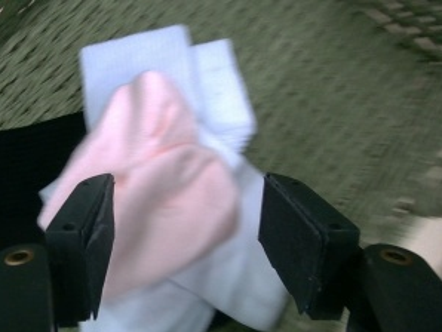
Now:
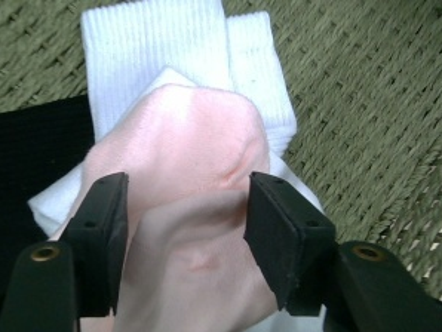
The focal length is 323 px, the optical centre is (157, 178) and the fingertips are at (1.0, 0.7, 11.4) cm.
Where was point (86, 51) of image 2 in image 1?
[84, 77]
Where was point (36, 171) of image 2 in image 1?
[45, 170]
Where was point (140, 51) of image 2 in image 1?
[125, 75]
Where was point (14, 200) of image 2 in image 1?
[30, 192]
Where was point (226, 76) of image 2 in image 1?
[194, 91]
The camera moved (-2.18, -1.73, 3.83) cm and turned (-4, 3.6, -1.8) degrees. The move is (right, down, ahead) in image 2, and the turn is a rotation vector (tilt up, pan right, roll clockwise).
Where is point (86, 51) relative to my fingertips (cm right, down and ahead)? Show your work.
Same point in image 1: (84, 77)
Lens distortion: small
With the camera's turn undone = (84, 77) rotated by (4, -3.6, 1.8) degrees = (64, 47)
Shift in x = 64 - 86 = -22 px
Pixels from centre = 64 - 157 = -93 px
Depth = (focal length * move right - pixels from centre * move ahead) / shift = (323 * (-2.18) - (-93) * 3.83) / (-22) = (-704.14 - (-356.19)) / (-22) = -347.95 / (-22) = 15.8 cm
Right of the camera = (x - centre x) * depth / focal length = (86 - 157) * 15.8 / 323 = -3.5 cm
Down from the camera = (y - centre y) * depth / focal length = (51 - 178) * 15.8 / 323 = -6.2 cm
From the fingertips = (right, down, depth) - fingertips = (-3.5, -6.2, 15.8) - (1.0, 0.7, 11.4) = (-4.5, -6.9, 4.4) cm
Between the fingers? no
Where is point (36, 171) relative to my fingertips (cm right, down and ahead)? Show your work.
Same point in image 1: (45, 170)
Lens distortion: small
With the camera's turn undone = (45, 170) rotated by (4, -3.6, 1.8) degrees = (22, 143)
Shift in y = 143 - 171 = -28 px
Pixels from centre = 143 - 178 = -35 px
Depth = (focal length * move down - pixels from centre * move ahead) / shift = (323 * (-1.73) - (-35) * 3.83) / (-28) = (-558.79 - (-134.05)) / (-28) = -424.74 / (-28) = 15.2 cm
Right of the camera = (x - centre x) * depth / focal length = (36 - 157) * 15.2 / 323 = -5.7 cm
Down from the camera = (y - centre y) * depth / focal length = (171 - 178) * 15.2 / 323 = -0.3 cm
From the fingertips = (right, down, depth) - fingertips = (-5.7, -0.3, 15.2) - (1.0, 0.7, 11.4) = (-6.7, -1.0, 3.8) cm
Between the fingers? no
